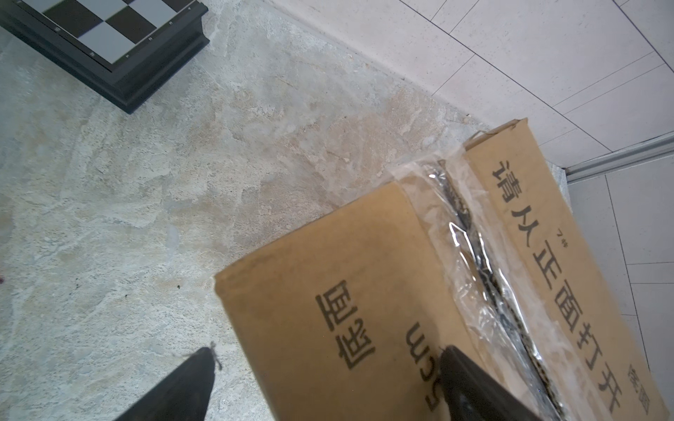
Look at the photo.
To point right at the checkered board located at column 108, row 28, I need to shift 18 centimetres left and 14 centimetres up.
To point right at the box located at column 345, row 314, the image-frame shift for the gripper is up.
Relative to the camera, the checkered board located at column 108, row 28 sits at a depth of 20 centimetres.
